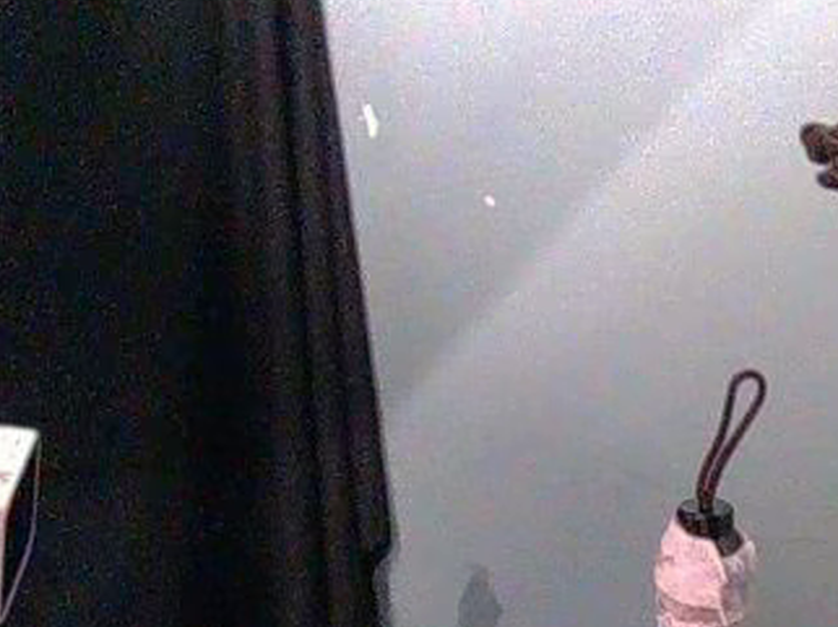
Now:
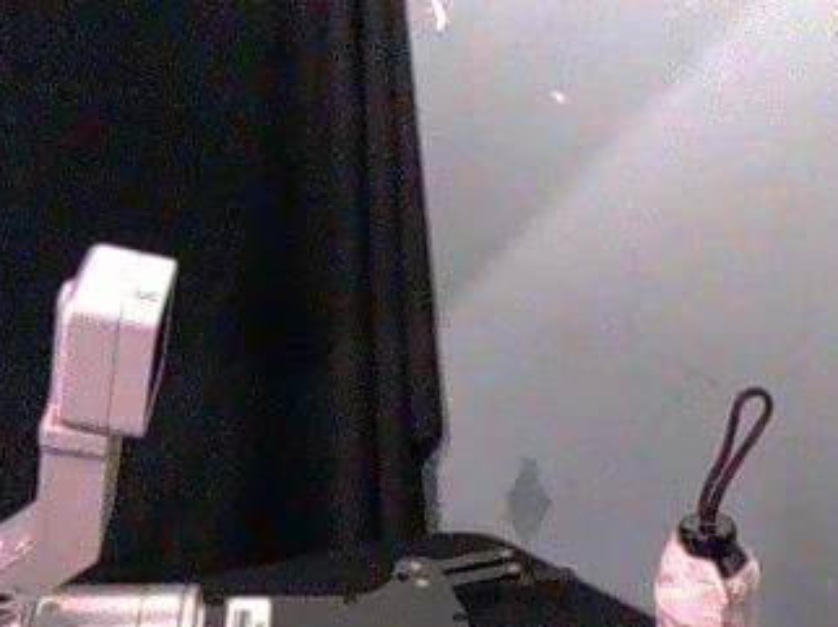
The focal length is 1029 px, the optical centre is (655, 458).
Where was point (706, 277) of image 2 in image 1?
[640, 384]
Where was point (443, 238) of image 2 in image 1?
[384, 344]
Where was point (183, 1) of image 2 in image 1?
[114, 122]
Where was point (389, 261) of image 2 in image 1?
[330, 370]
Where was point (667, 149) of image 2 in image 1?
[596, 257]
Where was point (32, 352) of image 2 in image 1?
out of view
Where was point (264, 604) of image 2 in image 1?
out of view
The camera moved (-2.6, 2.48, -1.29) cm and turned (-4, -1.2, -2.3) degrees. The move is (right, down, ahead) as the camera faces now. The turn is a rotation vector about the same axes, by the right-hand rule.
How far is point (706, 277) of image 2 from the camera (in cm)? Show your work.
Match in image 1: (640, 384)
Lens distortion: small
Without the rotation = (640, 384) rotated by (4, 1.2, 2.3) degrees = (666, 311)
Shift in x = 666 − 706 = -40 px
Pixels from centre = 666 − 655 = 11 px
Depth = (focal length × move right − pixels from centre × move ahead) ÷ shift = (1029 × (-2.6) − 11 × (-1.29)) ÷ (-40) = (-2675.4 − (-14.19)) ÷ (-40) = -2661.21 ÷ (-40) = 66.5 cm
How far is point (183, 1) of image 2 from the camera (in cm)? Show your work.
Match in image 1: (114, 122)
Lens distortion: small
Without the rotation = (114, 122) rotated by (4, 1.2, 2.3) degrees = (143, 23)
Shift in x = 143 − 183 = -40 px
Pixels from centre = 143 − 655 = -512 px
Depth = (focal length × move right − pixels from centre × move ahead) ÷ shift = (1029 × (-2.6) − (-512) × (-1.29)) ÷ (-40) = (-2675.4 − 660.48) ÷ (-40) = -3335.88 ÷ (-40) = 83.4 cm
